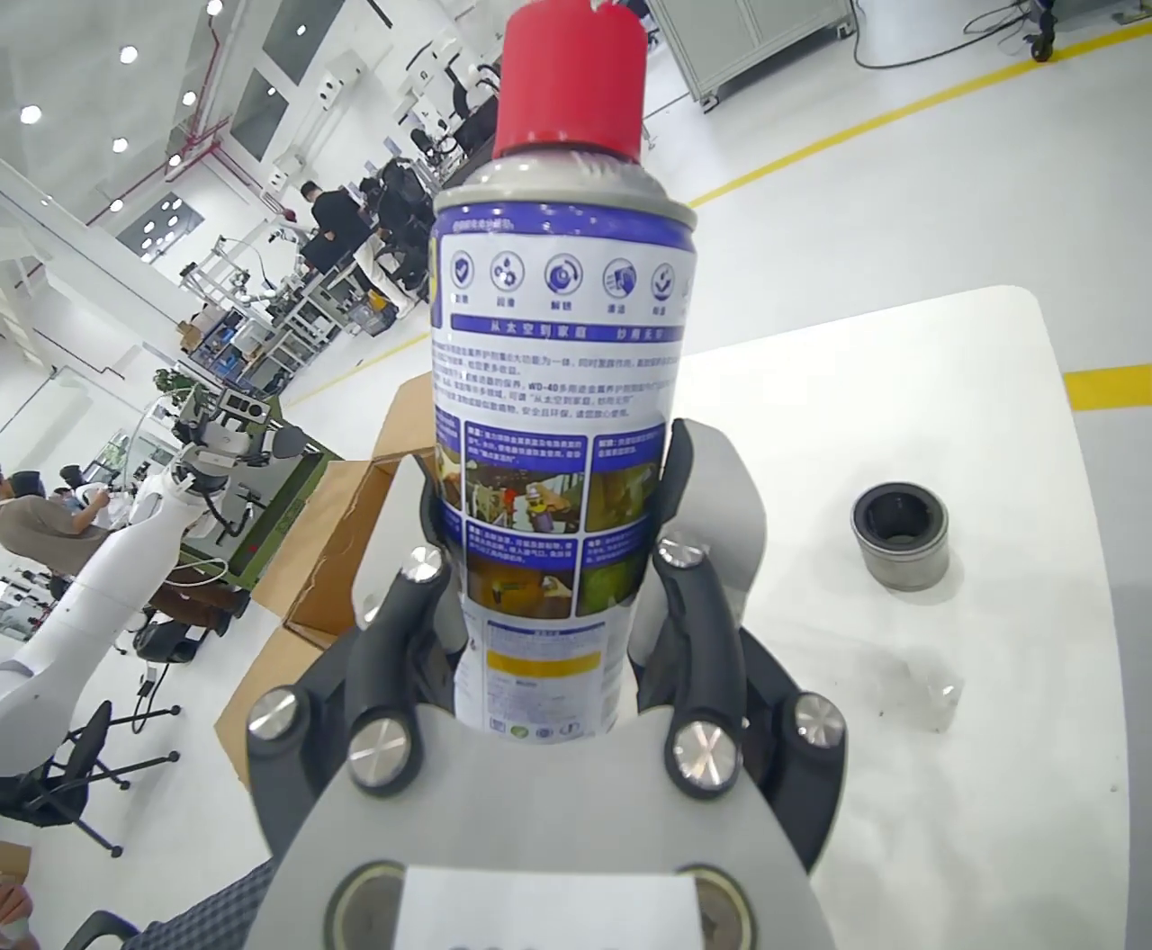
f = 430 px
Q: vertically in the picture, does the red cap at <573, 60> go down or up to reach the hollow metal cylinder at <897, 519>?
A: down
Q: Is the hollow metal cylinder at <897, 519> too wide for the robot's fingers, which open to 0.9 inches? Yes or no?
A: yes
Q: The hollow metal cylinder at <897, 519> is where the red cap at <573, 60> needs to go. Does it have to move closer to the camera or farther from the camera?
A: farther
Q: The hollow metal cylinder at <897, 519> is the target. Which way does the spray can at <562, 258> have to move in the image to reach it, right or left?
A: right
Q: Keeping the hollow metal cylinder at <897, 519> where it is, which way must the red cap at <573, 60> be moved to reach it, right or left?
A: right
